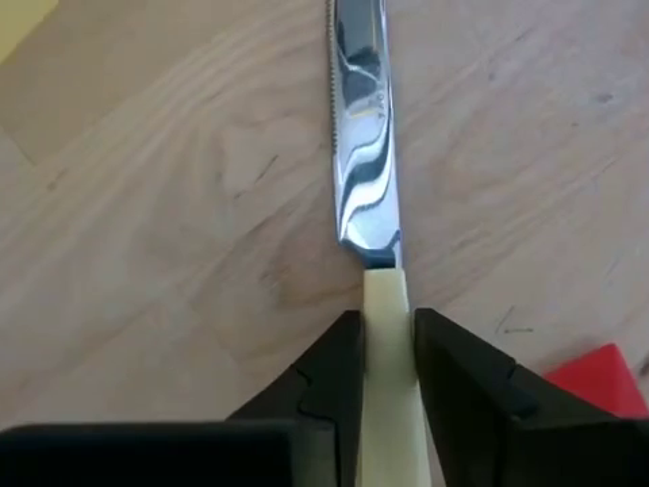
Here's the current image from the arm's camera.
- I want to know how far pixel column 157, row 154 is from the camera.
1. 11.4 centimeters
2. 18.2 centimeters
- 1.
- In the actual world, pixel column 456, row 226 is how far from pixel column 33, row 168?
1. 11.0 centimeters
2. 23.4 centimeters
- 1.
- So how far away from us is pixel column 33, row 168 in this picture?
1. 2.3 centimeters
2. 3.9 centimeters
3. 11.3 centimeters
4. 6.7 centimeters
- 3.
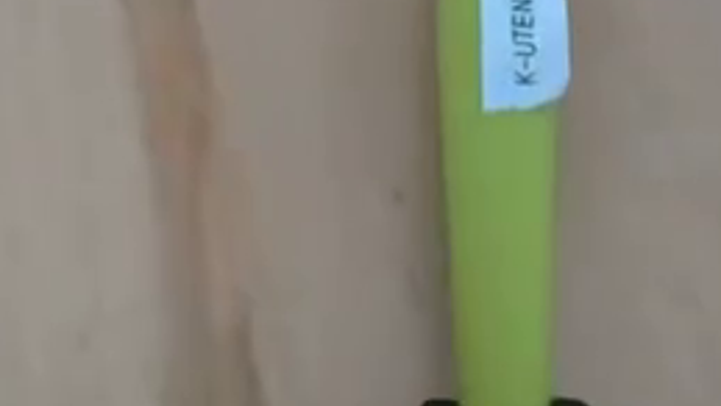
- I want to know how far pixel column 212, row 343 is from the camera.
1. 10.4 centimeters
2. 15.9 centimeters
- 1.
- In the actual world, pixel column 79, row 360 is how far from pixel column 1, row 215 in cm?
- 2.0 centimeters
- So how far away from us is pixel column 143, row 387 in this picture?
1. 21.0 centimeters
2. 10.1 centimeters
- 2.
